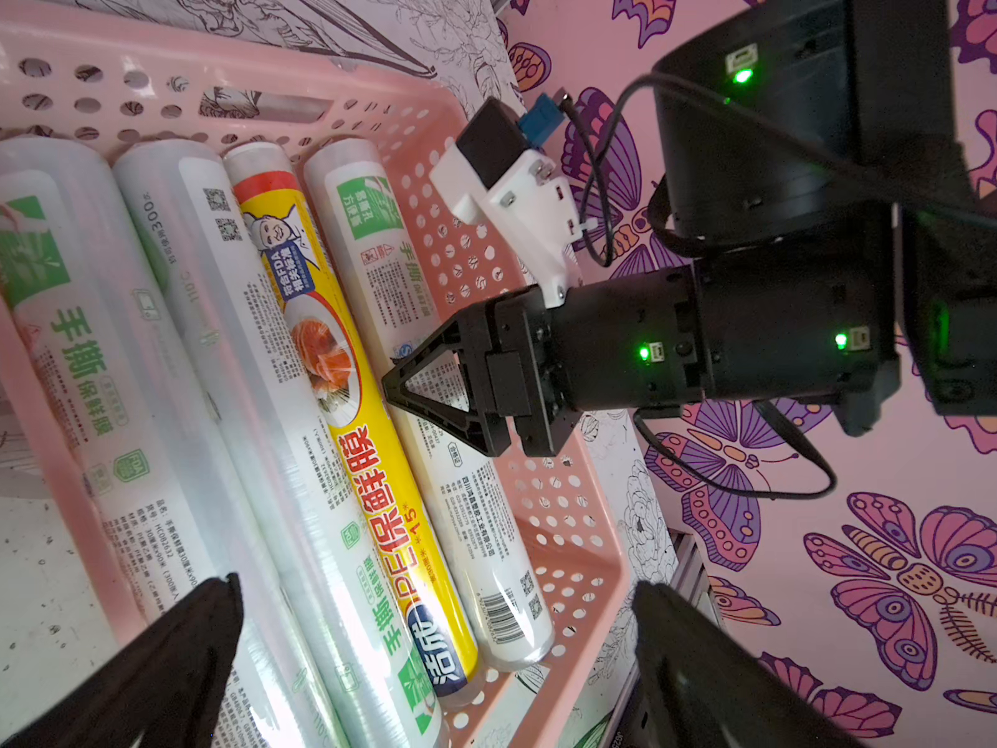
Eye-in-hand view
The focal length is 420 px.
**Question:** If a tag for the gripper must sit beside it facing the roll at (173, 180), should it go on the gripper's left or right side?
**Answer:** Left

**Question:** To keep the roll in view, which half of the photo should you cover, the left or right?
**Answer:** Right

